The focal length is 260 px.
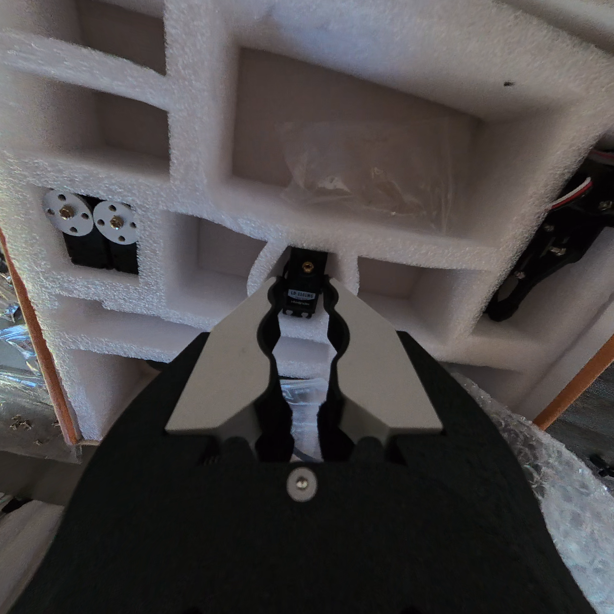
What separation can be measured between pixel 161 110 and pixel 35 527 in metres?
0.656

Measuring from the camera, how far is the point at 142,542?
4.2 cm

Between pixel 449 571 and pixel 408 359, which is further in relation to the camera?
pixel 408 359

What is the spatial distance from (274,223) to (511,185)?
122 millimetres

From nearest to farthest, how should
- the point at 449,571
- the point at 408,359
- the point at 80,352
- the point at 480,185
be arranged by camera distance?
the point at 449,571, the point at 408,359, the point at 480,185, the point at 80,352

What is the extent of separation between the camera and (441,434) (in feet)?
0.204

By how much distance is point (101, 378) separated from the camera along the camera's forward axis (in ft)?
0.646

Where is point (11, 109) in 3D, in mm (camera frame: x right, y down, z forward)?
(-131, -88, 114)

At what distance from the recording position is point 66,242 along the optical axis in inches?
5.83

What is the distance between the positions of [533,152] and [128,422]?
0.192m

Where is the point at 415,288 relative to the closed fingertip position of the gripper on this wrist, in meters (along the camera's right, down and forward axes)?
(0.088, 0.000, 0.055)

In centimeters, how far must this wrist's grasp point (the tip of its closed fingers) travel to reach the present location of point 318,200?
5.8

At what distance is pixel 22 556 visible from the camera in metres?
0.401

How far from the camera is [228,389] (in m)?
0.073

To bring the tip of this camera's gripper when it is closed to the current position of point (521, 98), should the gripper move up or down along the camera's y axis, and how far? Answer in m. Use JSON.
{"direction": "up", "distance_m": 0.078}

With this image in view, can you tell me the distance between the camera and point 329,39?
0.356 feet

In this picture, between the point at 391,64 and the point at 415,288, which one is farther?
the point at 415,288

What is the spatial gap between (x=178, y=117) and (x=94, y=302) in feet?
0.421

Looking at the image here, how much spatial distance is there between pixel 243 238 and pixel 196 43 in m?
0.105

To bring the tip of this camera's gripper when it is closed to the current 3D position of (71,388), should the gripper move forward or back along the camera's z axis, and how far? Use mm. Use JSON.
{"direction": "forward", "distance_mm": 31}

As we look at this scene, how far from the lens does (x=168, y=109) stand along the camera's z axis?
11.6cm

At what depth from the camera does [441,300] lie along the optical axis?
6.61 inches

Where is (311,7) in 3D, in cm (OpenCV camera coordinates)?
(0.2, -11.5, 9.9)

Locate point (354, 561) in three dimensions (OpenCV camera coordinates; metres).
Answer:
(0.007, 0.040, 0.041)

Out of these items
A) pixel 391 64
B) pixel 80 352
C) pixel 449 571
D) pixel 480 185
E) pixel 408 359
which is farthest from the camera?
pixel 80 352

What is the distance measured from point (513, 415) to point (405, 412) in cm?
13.1
